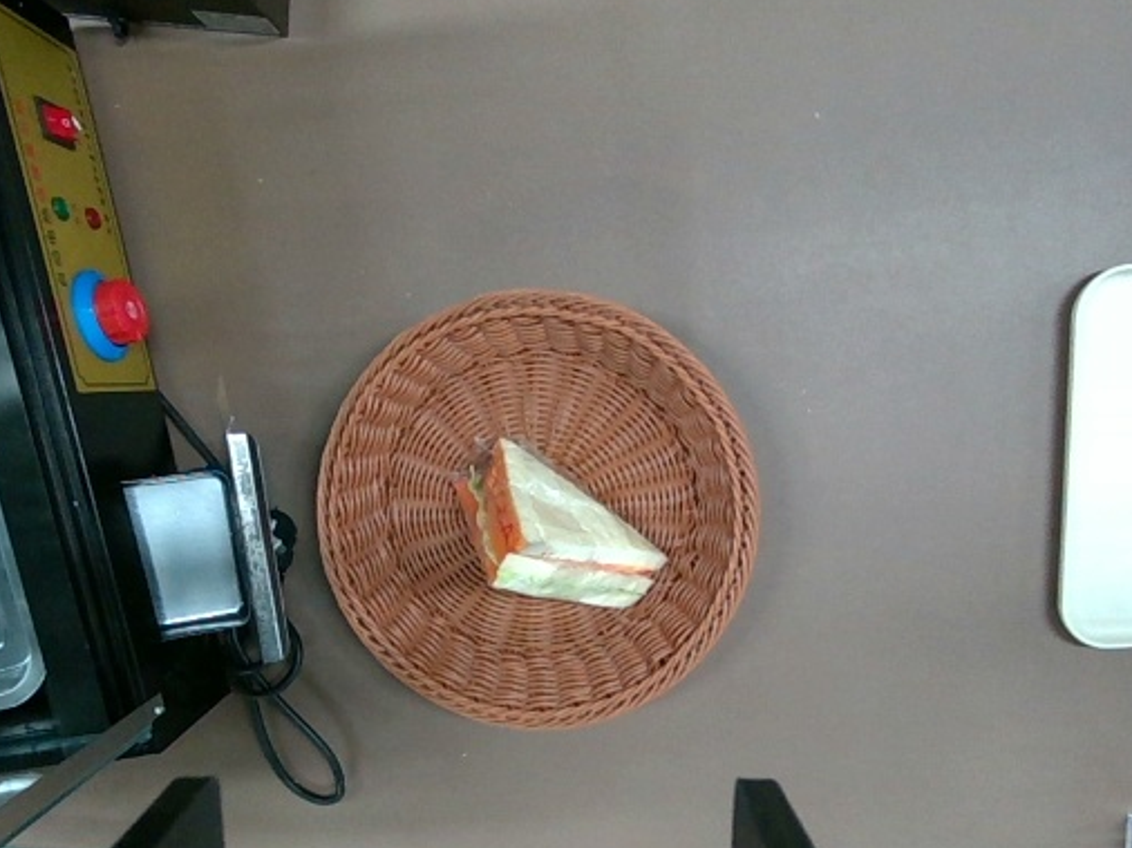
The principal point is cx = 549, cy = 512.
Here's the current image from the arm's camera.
- Determine the vector, in mm, from the camera's origin to the sandwich, with components along x right, y down, z forward.
= (-2, 16, 503)
